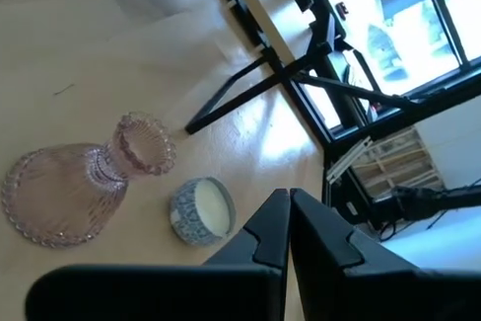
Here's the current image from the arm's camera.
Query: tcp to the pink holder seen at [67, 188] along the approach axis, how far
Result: Looks like 7.3 cm.
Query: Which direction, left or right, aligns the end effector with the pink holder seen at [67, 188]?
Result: Left!
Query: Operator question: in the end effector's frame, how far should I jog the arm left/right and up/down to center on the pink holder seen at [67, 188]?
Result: You'd move 12.4 cm left and 3.3 cm down.
